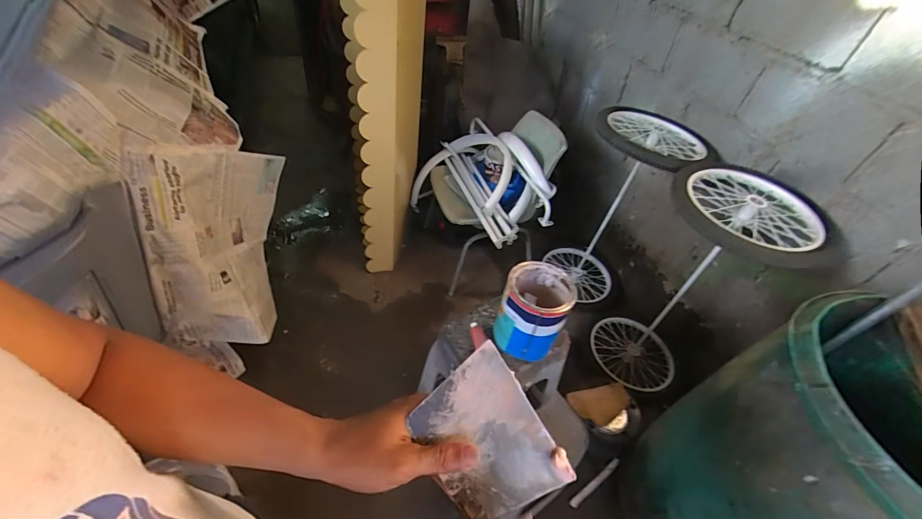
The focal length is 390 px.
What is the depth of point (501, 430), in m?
0.336
